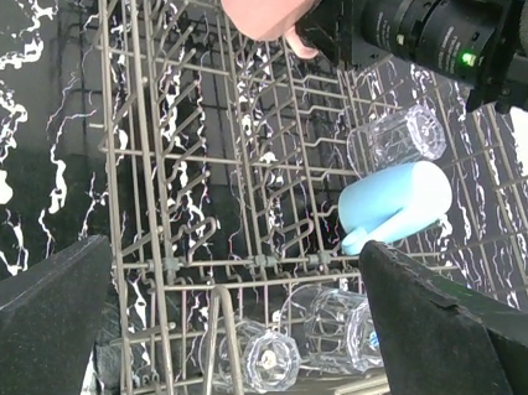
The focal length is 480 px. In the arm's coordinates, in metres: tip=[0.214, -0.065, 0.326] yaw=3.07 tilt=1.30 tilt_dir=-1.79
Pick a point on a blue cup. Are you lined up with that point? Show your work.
Blue cup: pixel (402, 199)
Going straight down, the gripper lands at: (49, 337)
Gap right in the picture ≈ 0.299 m
Gap up in the picture ≈ 0.144 m
Picture right, in the arm's axes = (cos(yaw), sin(yaw)) = (cos(3.07), sin(3.07)) = (-0.997, 0.072)
Picture up, in the arm's axes = (-sin(yaw), cos(yaw)) = (-0.072, -0.997)
Move = gap right × picture right + gap up × picture up = 0.299 × (-0.997, 0.072) + 0.144 × (-0.072, -0.997) = (-0.308, -0.122) m
New position = tip + move = (0.214, -0.065) + (-0.308, -0.122) = (-0.094, -0.187) m
Length of the move = √((-0.308)² + (-0.122)²) = 0.331 m
Lined up (within 0.02 m)? 0.331 ≥ 0.02, so no
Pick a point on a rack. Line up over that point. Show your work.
Rack: pixel (224, 144)
Going straight down, the gripper lands at: (49, 337)
Gap right in the picture ≈ 0.160 m
Gap up in the picture ≈ 0.228 m
Picture right, in the arm's axes = (cos(yaw), sin(yaw)) = (cos(3.07), sin(3.07)) = (-0.997, 0.072)
Picture up, in the arm's axes = (-sin(yaw), cos(yaw)) = (-0.072, -0.997)
Move = gap right × picture right + gap up × picture up = 0.160 × (-0.997, 0.072) + 0.228 × (-0.072, -0.997) = (-0.176, -0.216) m
New position = tip + move = (0.214, -0.065) + (-0.176, -0.216) = (0.038, -0.281) m
Length of the move = √((-0.176)² + (-0.216)²) = 0.279 m
Lined up before the move (within 0.02 m)? 0.279 ≥ 0.02, so no
